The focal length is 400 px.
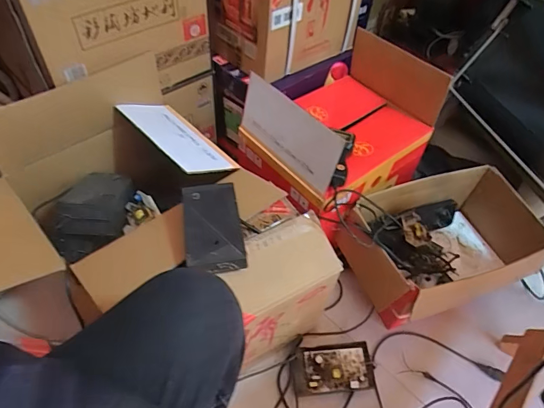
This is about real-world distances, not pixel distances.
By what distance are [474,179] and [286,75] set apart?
537 millimetres

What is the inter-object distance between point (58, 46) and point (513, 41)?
104.6 cm

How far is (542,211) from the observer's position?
43.89 inches

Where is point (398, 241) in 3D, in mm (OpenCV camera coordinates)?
(300, 87, 938)

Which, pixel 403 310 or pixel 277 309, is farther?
pixel 403 310

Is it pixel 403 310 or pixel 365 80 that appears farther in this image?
pixel 365 80

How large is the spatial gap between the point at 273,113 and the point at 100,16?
14.24 inches

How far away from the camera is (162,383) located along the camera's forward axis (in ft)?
1.05

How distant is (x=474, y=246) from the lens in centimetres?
102.6

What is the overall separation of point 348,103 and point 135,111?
0.55 metres

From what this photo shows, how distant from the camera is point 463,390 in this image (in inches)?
32.39

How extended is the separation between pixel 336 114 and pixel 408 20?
0.73m

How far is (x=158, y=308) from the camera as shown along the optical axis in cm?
36.0

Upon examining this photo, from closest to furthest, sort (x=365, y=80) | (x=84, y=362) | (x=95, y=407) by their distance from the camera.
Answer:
(x=95, y=407) → (x=84, y=362) → (x=365, y=80)

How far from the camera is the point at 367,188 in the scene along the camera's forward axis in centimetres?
89.5

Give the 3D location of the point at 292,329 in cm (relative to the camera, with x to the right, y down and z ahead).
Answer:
(4.1, 25.0, 79.2)

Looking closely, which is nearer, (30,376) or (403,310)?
(30,376)

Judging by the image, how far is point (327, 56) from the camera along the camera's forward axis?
102.9 cm

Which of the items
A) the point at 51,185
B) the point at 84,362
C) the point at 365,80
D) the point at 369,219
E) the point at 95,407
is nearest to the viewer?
the point at 95,407

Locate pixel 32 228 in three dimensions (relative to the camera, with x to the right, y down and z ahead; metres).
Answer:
(-0.418, 0.043, 0.693)

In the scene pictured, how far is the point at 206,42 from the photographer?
0.92 meters

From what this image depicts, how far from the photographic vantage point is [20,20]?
642 mm

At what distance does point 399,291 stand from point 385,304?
0.06m
